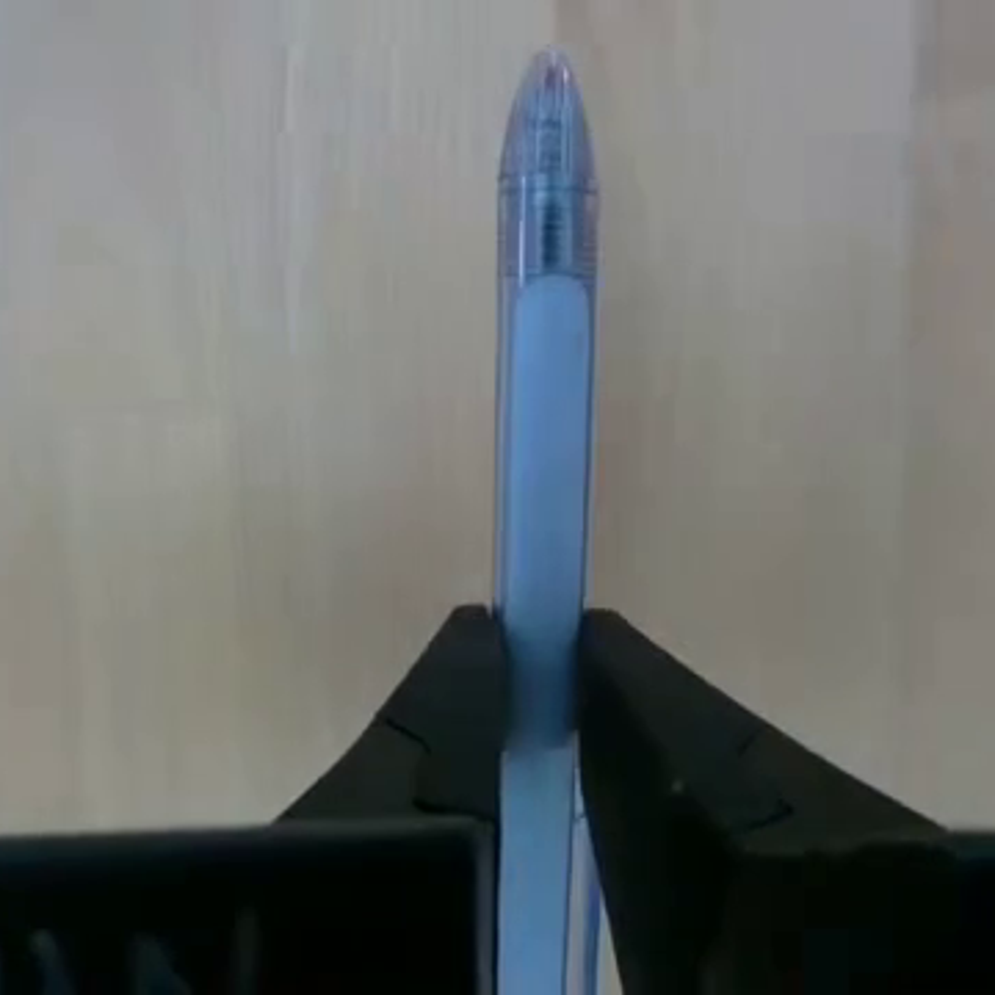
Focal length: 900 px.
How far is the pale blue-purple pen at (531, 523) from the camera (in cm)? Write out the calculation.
Real size ≈ 1.0 cm
Endpoints: (498, 523), (587, 523)
Size in pixels = 587 - 498 = 89 px
Distance = focal length · real size / size in pixels = 900 · 1.0 / 89 = 10.1 cm
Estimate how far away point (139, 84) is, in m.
0.12
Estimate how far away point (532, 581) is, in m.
0.10
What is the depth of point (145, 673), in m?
0.14
